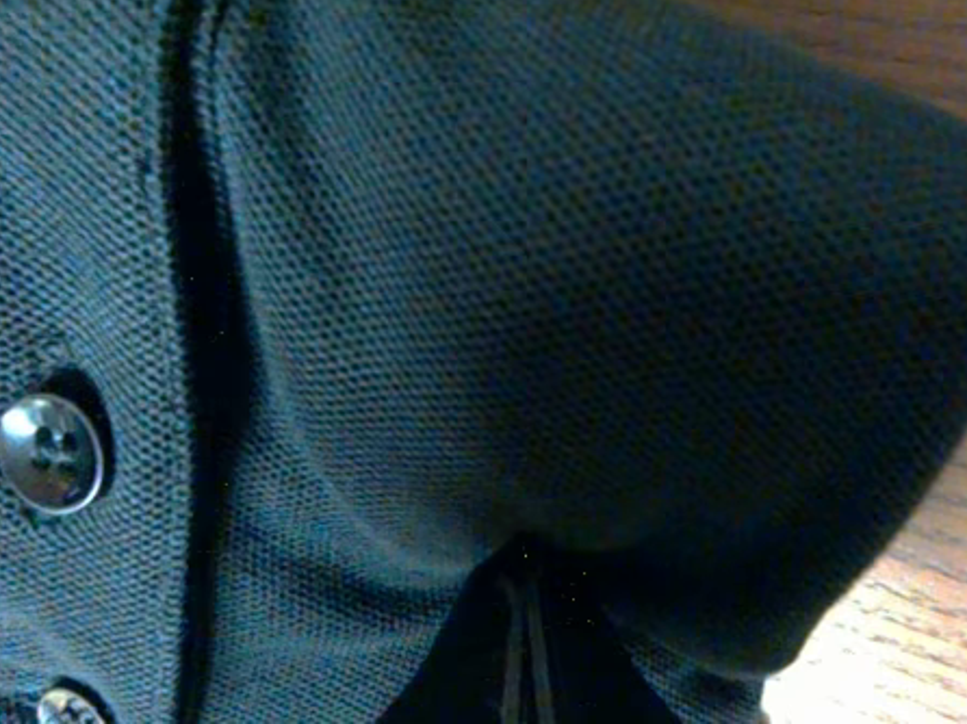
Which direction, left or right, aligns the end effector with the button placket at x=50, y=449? Left.
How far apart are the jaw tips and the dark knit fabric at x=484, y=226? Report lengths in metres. 0.052 metres.
